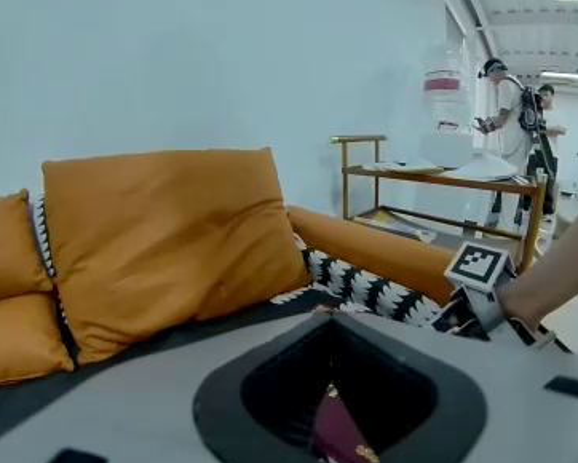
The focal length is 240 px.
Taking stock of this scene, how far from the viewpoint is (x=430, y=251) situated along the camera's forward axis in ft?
1.503

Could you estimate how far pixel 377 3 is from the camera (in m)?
0.939

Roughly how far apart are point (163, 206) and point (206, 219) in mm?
89

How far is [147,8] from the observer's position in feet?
1.418

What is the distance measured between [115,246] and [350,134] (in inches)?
40.56

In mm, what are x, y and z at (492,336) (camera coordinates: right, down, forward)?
(223, 130, 213)

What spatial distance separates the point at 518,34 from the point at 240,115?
5877mm

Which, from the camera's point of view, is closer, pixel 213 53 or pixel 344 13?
pixel 213 53

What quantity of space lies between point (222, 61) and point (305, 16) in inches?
17.28

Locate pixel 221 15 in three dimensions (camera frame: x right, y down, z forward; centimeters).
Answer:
(-23.2, -63.4, 55.4)

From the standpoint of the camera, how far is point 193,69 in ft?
1.884

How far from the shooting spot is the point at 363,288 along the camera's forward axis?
0.530m

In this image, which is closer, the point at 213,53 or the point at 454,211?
the point at 213,53

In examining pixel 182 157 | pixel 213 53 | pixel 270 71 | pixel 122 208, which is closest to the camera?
pixel 122 208

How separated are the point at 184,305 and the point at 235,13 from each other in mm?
816

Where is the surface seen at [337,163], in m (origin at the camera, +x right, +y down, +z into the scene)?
(0.223, -0.314, 1.073)

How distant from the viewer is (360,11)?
2.913 feet

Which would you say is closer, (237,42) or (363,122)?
(237,42)

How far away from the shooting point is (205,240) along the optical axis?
49.3 cm

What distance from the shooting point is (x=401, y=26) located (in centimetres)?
111.9

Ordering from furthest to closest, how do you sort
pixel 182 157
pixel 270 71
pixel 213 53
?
pixel 270 71, pixel 213 53, pixel 182 157

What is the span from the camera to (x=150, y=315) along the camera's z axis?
1.370 feet

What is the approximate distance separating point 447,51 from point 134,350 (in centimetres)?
161.7
